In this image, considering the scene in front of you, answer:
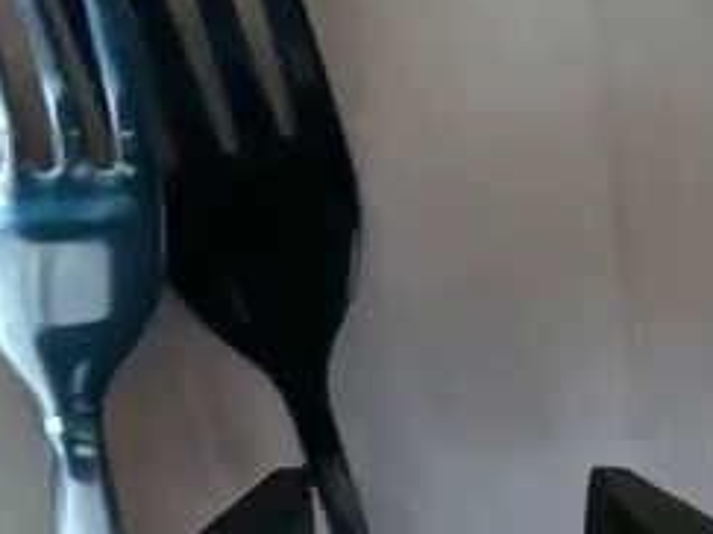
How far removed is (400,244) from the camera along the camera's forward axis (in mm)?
109

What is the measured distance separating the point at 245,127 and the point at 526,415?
0.155 feet

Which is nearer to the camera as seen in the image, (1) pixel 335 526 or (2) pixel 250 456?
(1) pixel 335 526

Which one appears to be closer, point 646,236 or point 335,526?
point 335,526

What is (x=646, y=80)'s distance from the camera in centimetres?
10.5

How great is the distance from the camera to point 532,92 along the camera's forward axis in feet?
0.346

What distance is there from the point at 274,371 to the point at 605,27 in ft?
0.173

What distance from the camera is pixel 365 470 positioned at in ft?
0.378

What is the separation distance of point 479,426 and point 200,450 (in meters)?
0.034

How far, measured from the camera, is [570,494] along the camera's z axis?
0.386ft

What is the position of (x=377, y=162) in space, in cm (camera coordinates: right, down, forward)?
(0.2, -1.1, 10.7)

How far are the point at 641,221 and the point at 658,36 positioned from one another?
0.79 inches

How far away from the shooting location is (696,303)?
11.2 centimetres

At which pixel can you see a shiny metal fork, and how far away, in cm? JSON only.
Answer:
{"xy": [13, 156], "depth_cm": 10.3}

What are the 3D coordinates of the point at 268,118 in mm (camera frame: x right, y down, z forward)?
(-9, -16, 105)

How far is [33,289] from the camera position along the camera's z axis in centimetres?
10.5

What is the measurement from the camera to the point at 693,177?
4.26 inches
